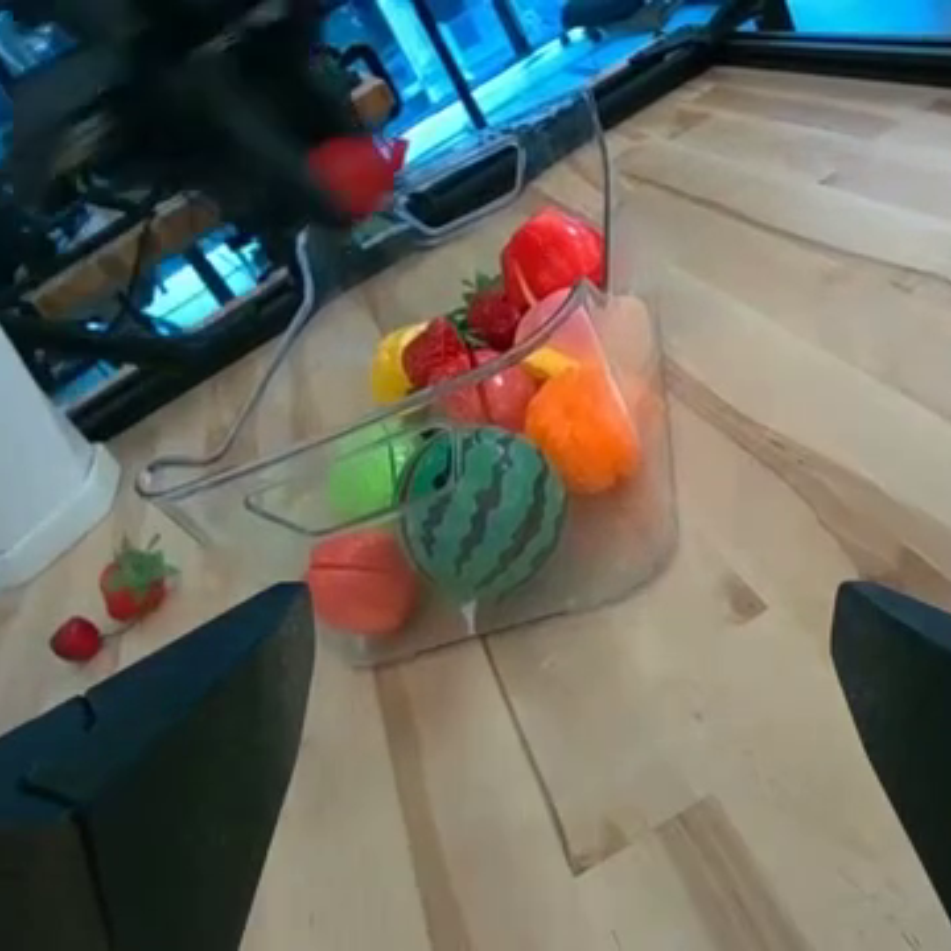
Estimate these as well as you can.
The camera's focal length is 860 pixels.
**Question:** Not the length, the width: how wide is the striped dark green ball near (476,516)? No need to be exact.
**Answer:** For the striped dark green ball near (476,516), the width is 6 centimetres.

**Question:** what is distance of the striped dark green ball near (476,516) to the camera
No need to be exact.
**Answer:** The estimated depth of the striped dark green ball near (476,516) from the camera is 29 centimetres.

